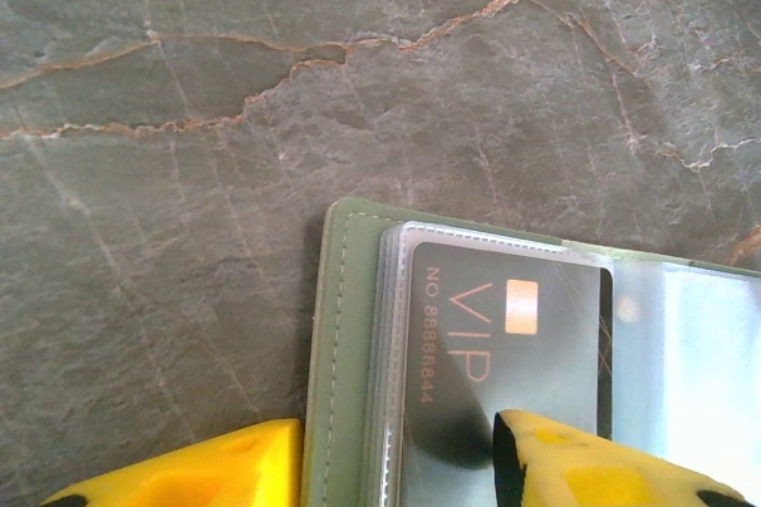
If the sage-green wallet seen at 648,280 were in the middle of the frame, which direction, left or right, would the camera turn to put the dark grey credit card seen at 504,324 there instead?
left
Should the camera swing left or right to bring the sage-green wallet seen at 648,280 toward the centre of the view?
right
